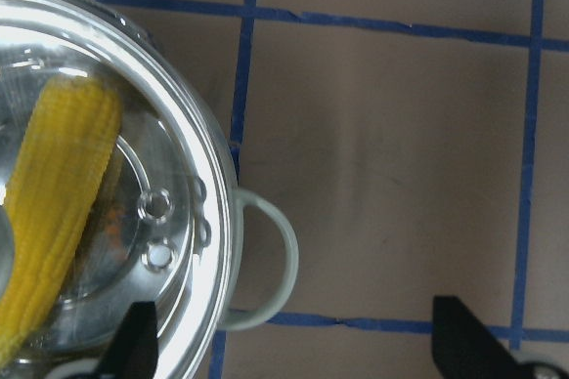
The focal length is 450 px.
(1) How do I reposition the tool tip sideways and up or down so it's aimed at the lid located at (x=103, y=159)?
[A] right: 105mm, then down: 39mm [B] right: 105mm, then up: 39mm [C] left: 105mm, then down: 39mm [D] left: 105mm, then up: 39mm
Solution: D
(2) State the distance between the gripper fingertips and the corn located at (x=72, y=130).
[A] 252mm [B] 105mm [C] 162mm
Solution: C
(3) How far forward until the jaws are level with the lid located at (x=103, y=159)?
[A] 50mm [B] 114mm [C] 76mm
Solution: B
